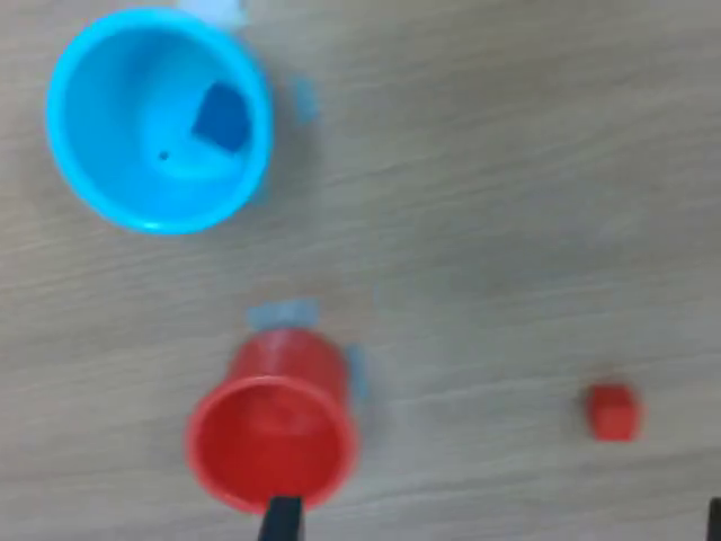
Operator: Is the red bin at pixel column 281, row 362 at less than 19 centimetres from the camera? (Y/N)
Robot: N
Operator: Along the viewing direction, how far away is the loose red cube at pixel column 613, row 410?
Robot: 42.5 centimetres
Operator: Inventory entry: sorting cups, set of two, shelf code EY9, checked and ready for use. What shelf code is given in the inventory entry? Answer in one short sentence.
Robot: The shelf code is EY9.
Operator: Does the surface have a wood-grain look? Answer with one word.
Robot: Yes
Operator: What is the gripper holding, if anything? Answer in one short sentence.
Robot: The gripper does not appear to be holding anything.
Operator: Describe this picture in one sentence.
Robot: A blurry view from above shows cups and small cubes on a wood-grain surface, with dark gripper tips at the bottom and right edges.
